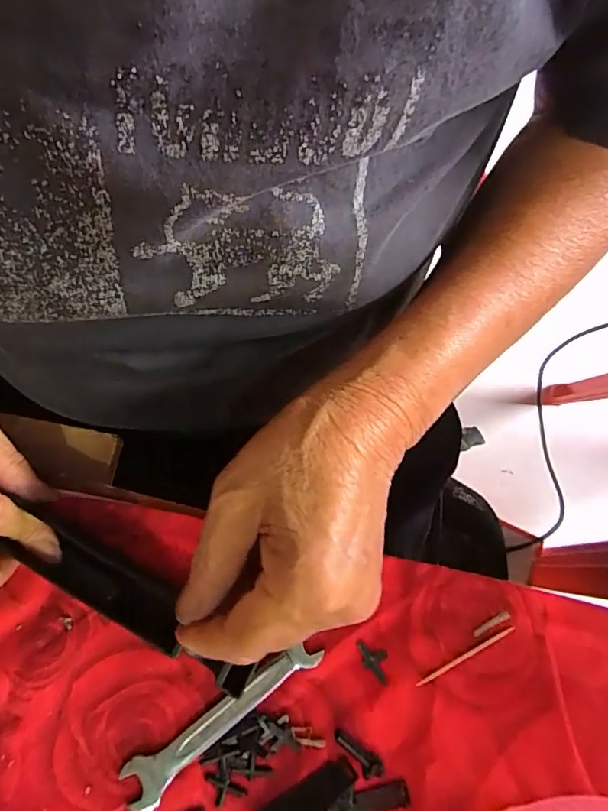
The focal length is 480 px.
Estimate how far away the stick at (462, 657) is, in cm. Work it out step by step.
Edges: (417, 685), (514, 628)
True size ≈ 5.9 cm
Size in the image = √((514 − 417)² + (685 − 628)²) = 113 px
Distance from the camera = focal length × true size / size in the image = 480 × 5.9 / 113 = 25.1 cm
